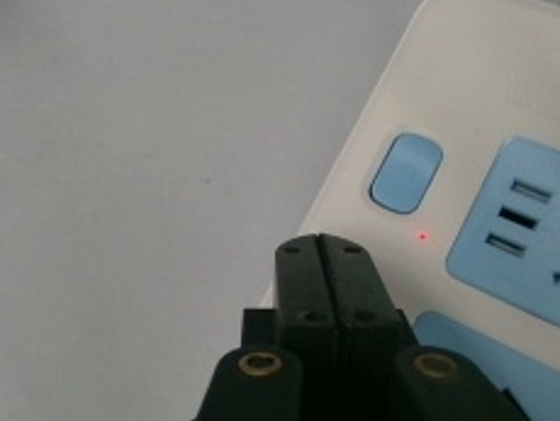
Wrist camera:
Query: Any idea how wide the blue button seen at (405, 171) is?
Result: 1.2 cm.
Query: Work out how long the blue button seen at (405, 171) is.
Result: 1.8 cm.
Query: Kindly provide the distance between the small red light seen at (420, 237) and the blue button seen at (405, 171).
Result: 1.5 cm.
